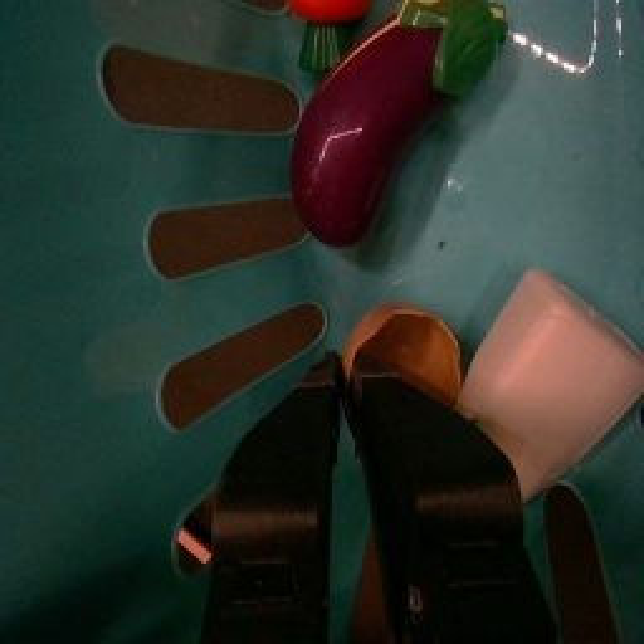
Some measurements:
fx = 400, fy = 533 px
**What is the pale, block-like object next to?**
It is next to the hollow orange-brown object at the gripper's tips.

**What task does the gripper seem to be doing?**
Grasping a small hollow object

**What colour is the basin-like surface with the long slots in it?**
Teal

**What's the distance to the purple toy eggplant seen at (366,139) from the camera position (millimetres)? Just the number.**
123

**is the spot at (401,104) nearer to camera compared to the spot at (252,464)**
no

